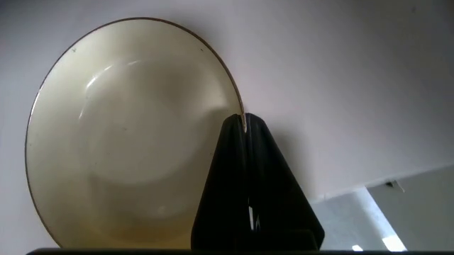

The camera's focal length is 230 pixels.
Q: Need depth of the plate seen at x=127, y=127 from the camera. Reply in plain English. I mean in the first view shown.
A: 16.0 centimetres or so.
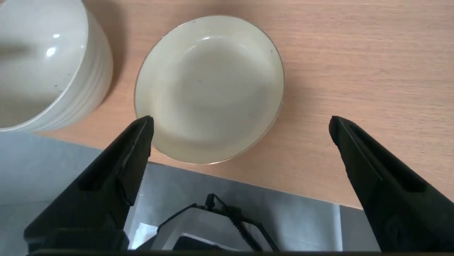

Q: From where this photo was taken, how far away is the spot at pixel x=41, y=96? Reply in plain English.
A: Approximately 24.8 centimetres.
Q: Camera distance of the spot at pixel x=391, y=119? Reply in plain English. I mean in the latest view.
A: Roughly 18.3 centimetres from the viewpoint.
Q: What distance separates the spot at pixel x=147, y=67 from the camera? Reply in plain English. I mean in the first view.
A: It's roughly 15.5 centimetres from the lens.
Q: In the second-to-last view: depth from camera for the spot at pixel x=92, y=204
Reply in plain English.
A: 15.1 centimetres or so.
